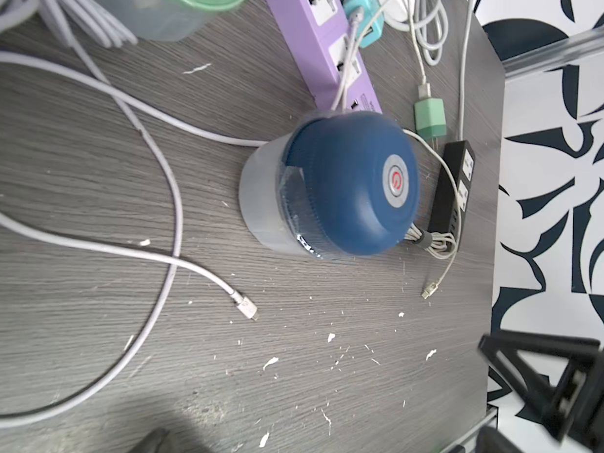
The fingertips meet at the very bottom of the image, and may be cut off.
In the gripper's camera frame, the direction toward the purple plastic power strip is up.
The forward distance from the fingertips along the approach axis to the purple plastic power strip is 25 cm.
